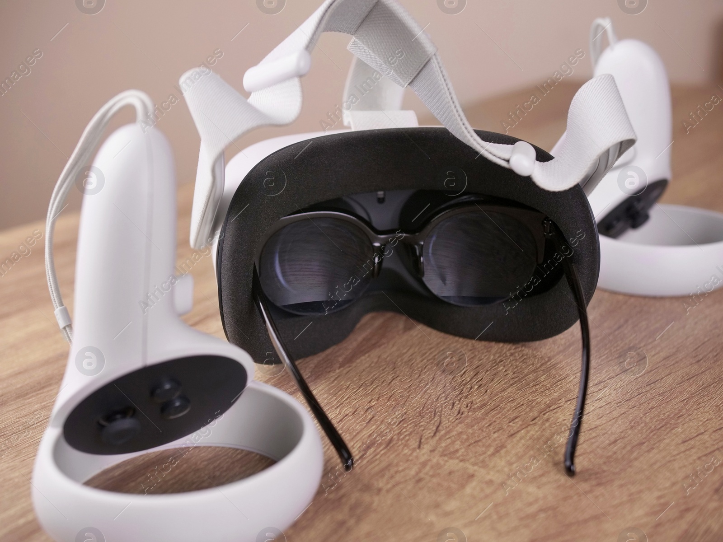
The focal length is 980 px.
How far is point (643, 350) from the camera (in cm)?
46.8
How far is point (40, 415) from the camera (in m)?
0.43
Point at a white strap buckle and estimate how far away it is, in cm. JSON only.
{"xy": [277, 71], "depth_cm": 39.3}
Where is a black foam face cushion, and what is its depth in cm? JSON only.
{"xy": [390, 173], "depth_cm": 44.0}
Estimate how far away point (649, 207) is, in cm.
56.8
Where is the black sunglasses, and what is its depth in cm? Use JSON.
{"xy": [435, 266], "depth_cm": 47.1}
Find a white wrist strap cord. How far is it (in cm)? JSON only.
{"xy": [71, 177], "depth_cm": 38.6}
